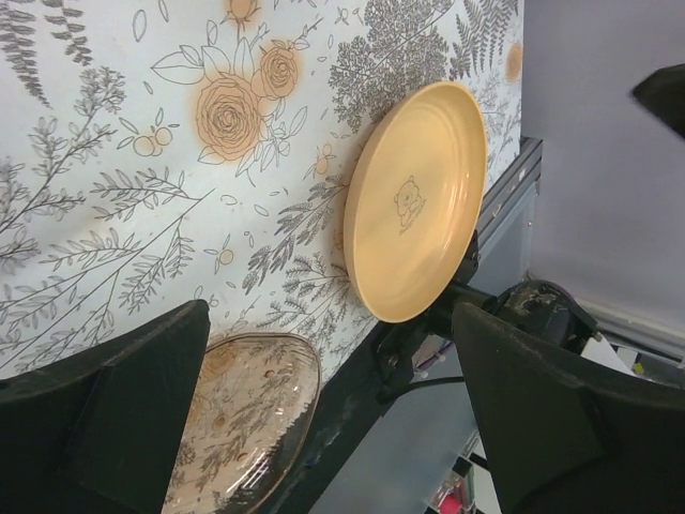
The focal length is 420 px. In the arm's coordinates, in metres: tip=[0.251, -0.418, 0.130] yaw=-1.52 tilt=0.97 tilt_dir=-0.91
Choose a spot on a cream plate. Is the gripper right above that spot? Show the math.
Cream plate: at (414, 197)
Going straight down, the gripper lands at: (170, 244)
Gap right in the image ≈ 0.223 m
Gap up in the image ≈ -0.013 m (measured parallel to the ground, though from here the point appears above the landing spot)
Image right, in the arm's axes = (cos(yaw), sin(yaw)) = (cos(-1.52), sin(-1.52)) = (0.051, -0.999)
Image up, in the arm's axes = (-sin(yaw), cos(yaw)) = (0.999, 0.051)
Move = gap right * image right + gap up * image up = 0.223 * (0.051, -0.999) + (-0.013) * (0.999, 0.051) = (-0.002, -0.223) m
Goal = tip + move = (0.251, -0.418) + (-0.002, -0.223) = (0.249, -0.641) m
Distance to move = sqrt((-0.002)^2 + (-0.223)^2) = 0.223 m
Lined up (within 0.02 m)? 0.223 >= 0.02, so no
